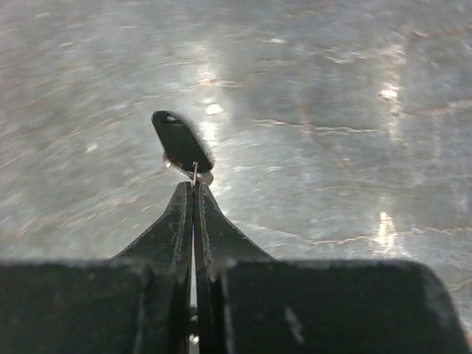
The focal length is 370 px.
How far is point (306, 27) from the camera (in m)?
0.20
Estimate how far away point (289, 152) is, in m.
0.22
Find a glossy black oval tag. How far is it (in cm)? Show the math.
Pixel: (183, 145)
Opposite edges: (164, 150), (196, 133)
Size in the image = sqrt((196 - 164)^2 + (150 - 133)^2) = 36 px
Actual size: about 2.6 cm
Distance = focal length * actual size / size in the image = 370 * 2.6 / 36 = 26.7 cm
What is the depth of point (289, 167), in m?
0.23
